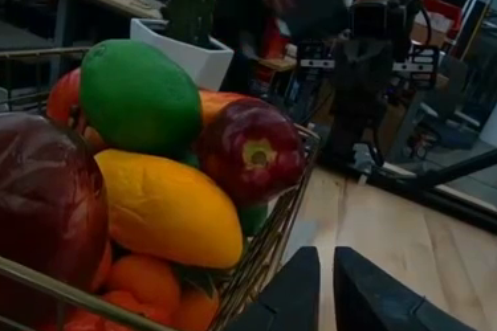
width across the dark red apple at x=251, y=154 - 0.058 meters
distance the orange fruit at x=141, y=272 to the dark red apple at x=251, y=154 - 0.085 meters
